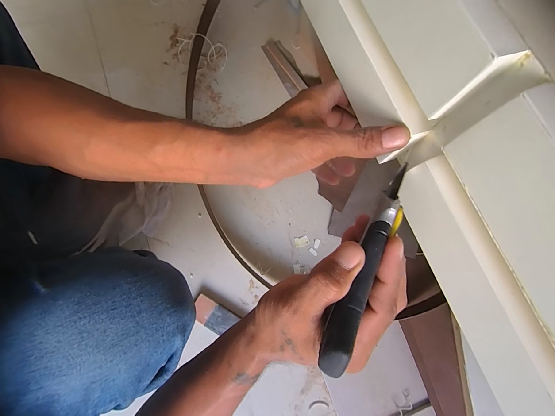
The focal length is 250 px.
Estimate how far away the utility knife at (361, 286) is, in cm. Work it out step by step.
Edge pixels: (405, 162), (326, 375)
Physical span parallel to the image plane ≈ 15.1 cm
Apparent span = √((405 − 326)² + (375 − 162)²) = 227 px
Distance from the camera = focal length × physical span / apparent span = 250 × 15.1 / 227 = 16.6 cm
